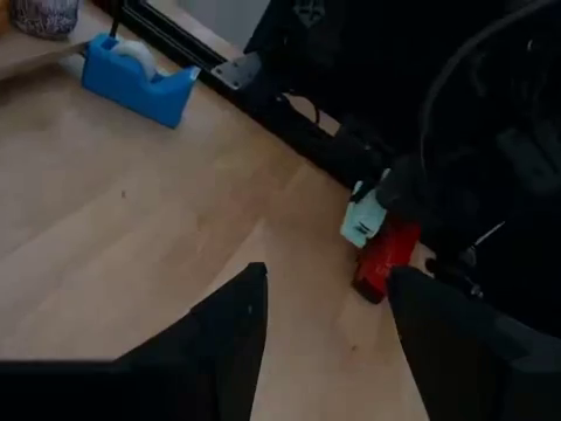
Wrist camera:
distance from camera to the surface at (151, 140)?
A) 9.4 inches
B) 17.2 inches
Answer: B) 17.2 inches
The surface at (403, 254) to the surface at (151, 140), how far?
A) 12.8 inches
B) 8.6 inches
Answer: A) 12.8 inches
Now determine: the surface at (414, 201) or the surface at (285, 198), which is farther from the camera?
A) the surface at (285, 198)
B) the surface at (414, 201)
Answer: A) the surface at (285, 198)
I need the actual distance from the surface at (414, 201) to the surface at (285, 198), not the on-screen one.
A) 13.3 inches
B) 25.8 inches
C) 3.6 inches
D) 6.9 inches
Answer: D) 6.9 inches
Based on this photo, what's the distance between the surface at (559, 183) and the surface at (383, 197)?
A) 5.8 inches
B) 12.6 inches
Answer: A) 5.8 inches
